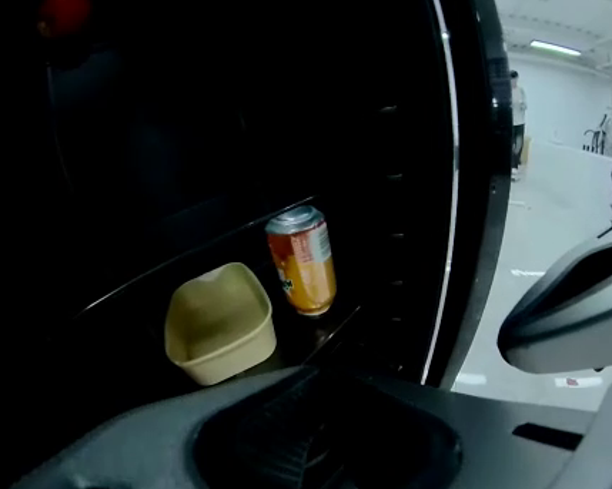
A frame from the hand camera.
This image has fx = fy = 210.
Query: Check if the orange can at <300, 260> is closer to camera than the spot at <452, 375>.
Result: Yes
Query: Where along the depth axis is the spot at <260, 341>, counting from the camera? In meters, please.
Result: 0.198 m
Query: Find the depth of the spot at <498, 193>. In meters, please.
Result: 0.165 m
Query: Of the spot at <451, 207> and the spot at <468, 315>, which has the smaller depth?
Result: The spot at <451, 207>
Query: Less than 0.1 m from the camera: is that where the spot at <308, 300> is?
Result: No
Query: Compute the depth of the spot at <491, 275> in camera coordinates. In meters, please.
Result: 0.209 m
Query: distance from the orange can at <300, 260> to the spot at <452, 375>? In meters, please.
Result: 0.358 m
